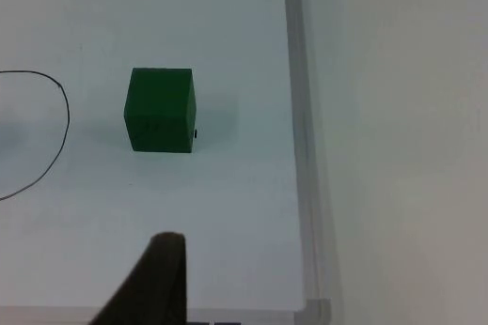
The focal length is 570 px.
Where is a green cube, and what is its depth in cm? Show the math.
Location: (160, 109)
Edge pixels: (160, 69), (160, 151)
Span in pixels = 151 - 69 = 82 px
Real span ~ 6.7 cm
Depth = focal length * real span / span in pixels = 570 * 6.7 / 82 = 46.6 cm
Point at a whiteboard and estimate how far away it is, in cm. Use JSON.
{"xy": [57, 245], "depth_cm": 42.2}
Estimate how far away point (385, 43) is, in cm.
53.6
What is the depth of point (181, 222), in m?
0.427
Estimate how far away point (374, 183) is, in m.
0.440
